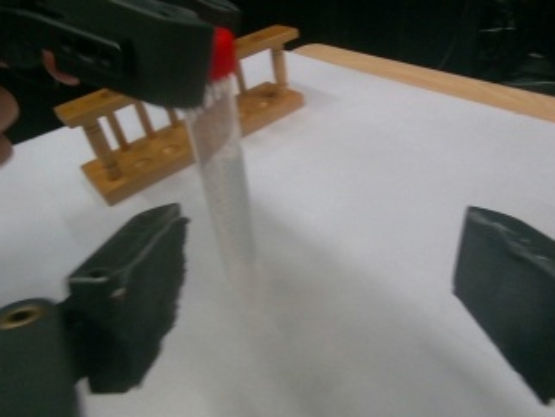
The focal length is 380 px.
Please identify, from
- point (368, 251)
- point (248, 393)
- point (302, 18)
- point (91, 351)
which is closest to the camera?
point (91, 351)

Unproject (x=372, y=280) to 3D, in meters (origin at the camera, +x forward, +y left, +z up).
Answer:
(0.238, -0.060, -0.046)

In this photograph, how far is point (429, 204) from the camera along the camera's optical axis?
0.284m

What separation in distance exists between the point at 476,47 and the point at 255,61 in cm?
125.1

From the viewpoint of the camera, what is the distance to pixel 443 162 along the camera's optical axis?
322mm

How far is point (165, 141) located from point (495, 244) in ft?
1.153

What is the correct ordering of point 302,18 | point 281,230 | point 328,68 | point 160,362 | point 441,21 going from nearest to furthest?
point 160,362 → point 281,230 → point 328,68 → point 441,21 → point 302,18

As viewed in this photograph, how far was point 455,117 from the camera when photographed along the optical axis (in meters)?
0.375

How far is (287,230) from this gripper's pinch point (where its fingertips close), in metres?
0.171

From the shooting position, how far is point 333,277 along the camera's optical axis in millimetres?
244

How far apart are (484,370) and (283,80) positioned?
1.117 ft

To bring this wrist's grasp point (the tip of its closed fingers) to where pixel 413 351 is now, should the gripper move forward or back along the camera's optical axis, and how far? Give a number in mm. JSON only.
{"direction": "forward", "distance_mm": 87}

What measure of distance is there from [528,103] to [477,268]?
1.406 ft

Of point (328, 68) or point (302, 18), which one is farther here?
point (302, 18)

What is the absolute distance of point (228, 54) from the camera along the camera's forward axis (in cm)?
10.6

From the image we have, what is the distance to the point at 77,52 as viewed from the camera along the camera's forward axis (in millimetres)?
93

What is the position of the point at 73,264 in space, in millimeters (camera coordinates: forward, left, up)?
(287, 155, -43)

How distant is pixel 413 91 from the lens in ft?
1.414

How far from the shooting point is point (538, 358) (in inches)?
2.71

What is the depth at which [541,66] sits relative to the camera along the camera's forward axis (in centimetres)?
175.5

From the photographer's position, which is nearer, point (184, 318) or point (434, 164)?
point (184, 318)

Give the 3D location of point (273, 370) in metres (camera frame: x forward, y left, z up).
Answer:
(0.202, 0.002, -0.087)

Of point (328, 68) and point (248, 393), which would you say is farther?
point (328, 68)

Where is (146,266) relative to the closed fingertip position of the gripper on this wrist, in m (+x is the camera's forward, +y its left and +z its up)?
(-0.034, 0.037, -0.006)

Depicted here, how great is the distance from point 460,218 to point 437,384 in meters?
0.127

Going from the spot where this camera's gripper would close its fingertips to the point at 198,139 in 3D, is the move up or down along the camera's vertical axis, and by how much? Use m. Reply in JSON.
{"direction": "up", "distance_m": 0.028}

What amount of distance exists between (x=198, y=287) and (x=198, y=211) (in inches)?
3.19
